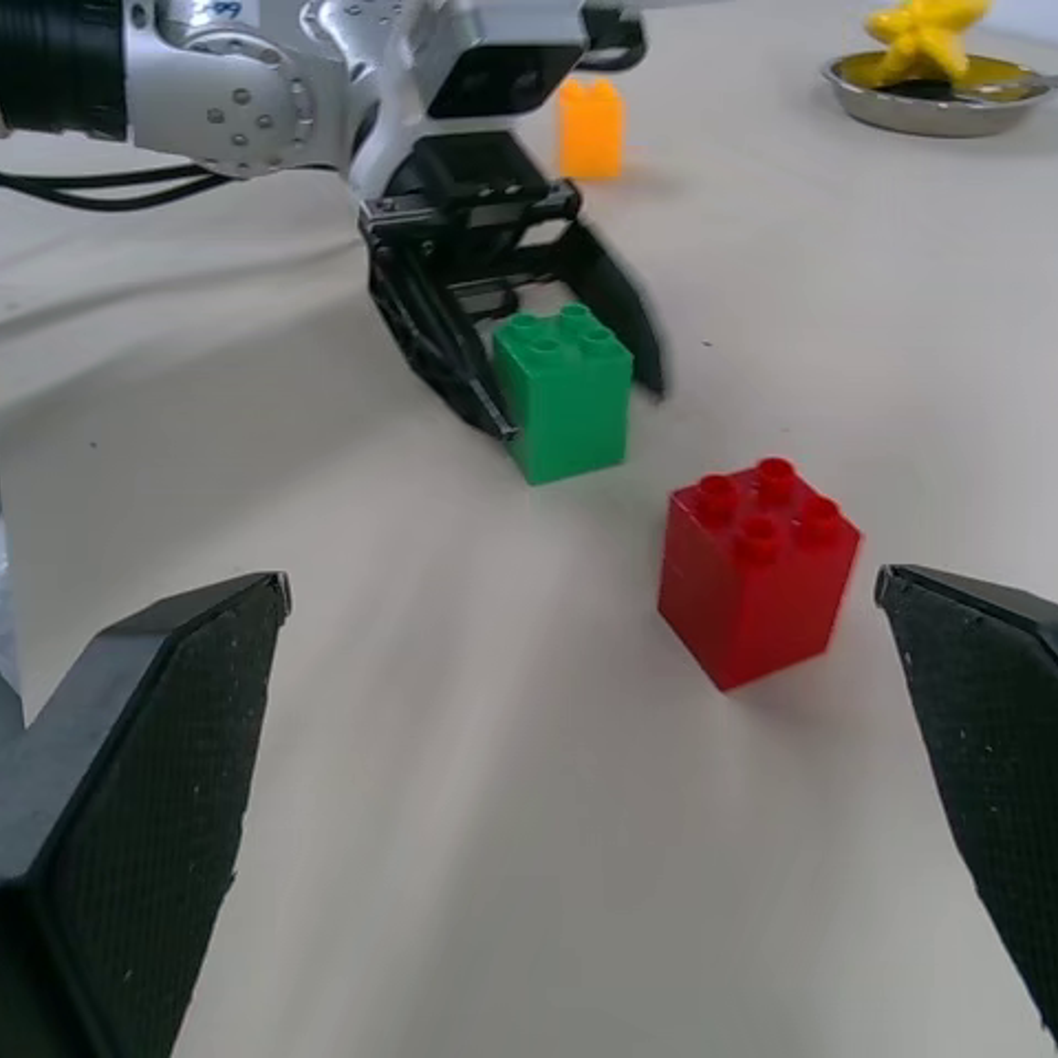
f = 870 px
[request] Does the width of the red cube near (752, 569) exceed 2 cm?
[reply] Yes.
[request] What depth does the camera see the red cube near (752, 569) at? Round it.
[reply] About 0.18 m.
